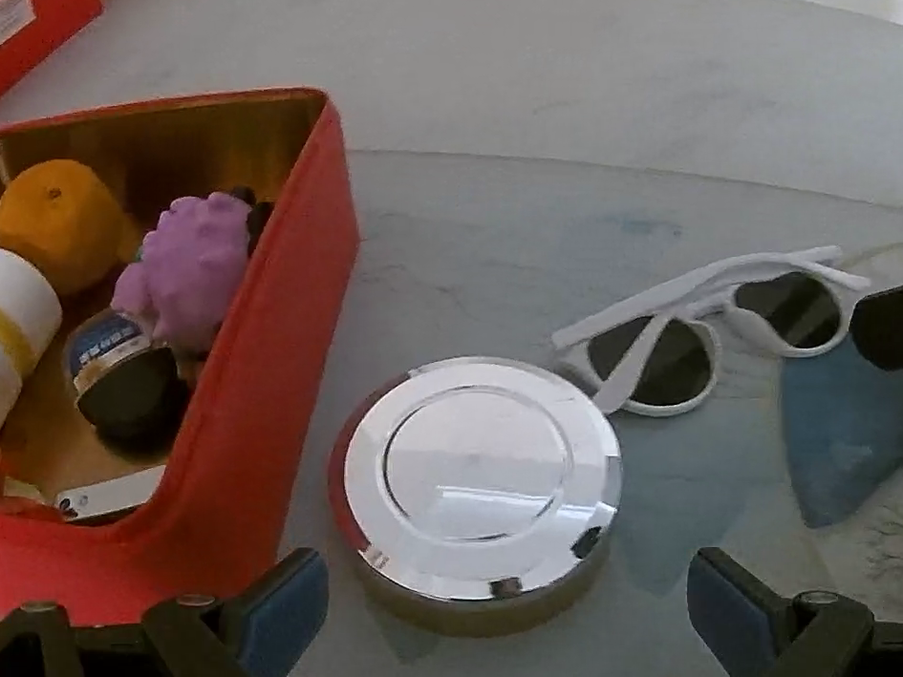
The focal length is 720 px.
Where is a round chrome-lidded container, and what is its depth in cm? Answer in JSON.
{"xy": [482, 465], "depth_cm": 17.8}
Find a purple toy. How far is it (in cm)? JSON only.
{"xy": [192, 273], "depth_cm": 19.3}
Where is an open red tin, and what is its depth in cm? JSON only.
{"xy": [288, 364], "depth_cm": 19.5}
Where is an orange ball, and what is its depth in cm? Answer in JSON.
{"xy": [53, 222], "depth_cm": 21.0}
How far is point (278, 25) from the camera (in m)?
0.435
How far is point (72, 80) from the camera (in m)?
0.410
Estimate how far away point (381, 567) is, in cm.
16.4
